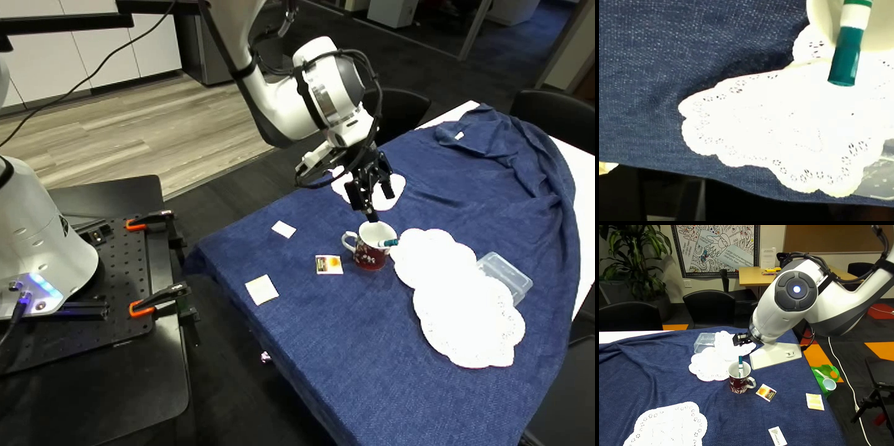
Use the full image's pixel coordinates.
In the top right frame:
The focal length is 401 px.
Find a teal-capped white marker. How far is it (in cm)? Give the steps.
Location: (855, 16)
Endpoints: (840, 15), (868, 20)
Apparent size = sqrt((868 - 840)**2 + (20 - 15)**2) = 28 px
Actual size ~ 1.6 cm
Distance = focal length * actual size / apparent size = 401 * 1.6 / 28 = 22.9 cm
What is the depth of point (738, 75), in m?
0.423
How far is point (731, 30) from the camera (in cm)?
36.5
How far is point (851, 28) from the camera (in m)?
0.241
